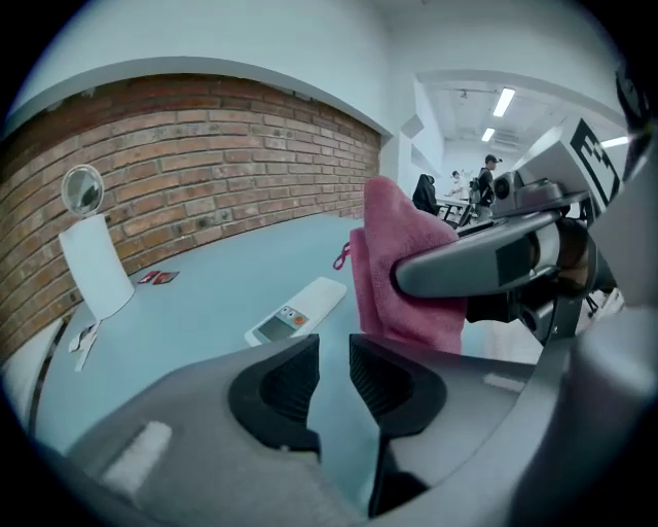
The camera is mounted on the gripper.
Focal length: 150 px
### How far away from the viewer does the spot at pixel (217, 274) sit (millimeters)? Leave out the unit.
309

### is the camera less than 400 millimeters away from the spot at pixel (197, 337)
Yes

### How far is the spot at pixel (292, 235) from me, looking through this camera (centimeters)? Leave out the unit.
54

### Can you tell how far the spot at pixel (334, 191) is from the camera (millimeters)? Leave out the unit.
964

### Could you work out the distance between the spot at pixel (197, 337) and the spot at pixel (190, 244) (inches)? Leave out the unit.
18

